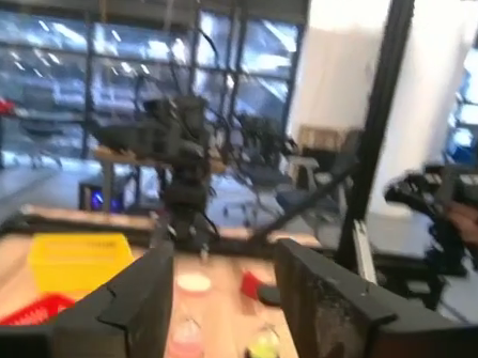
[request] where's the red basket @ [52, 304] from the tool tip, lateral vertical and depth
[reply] Roughly 18.8 cm left, 21.4 cm down and 25.5 cm forward.
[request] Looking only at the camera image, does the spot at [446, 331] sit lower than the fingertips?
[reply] Yes.
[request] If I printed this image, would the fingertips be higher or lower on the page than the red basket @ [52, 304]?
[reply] In the image, the fingertips appear higher than the red basket @ [52, 304].
